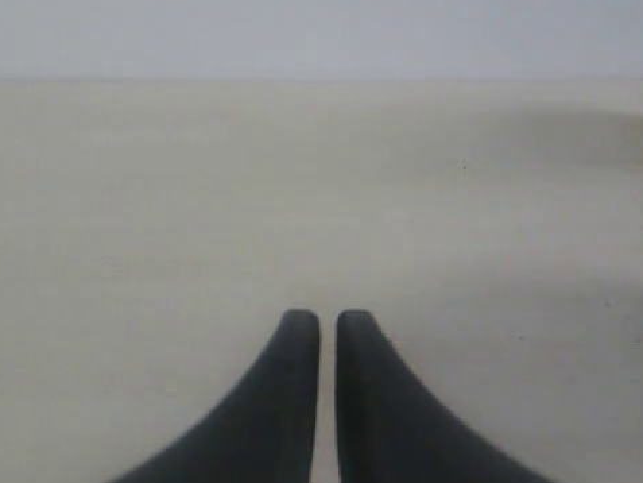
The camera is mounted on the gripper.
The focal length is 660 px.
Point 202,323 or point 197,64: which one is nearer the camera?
point 202,323
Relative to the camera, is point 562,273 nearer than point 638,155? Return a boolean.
true
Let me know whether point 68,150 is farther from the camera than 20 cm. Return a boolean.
true
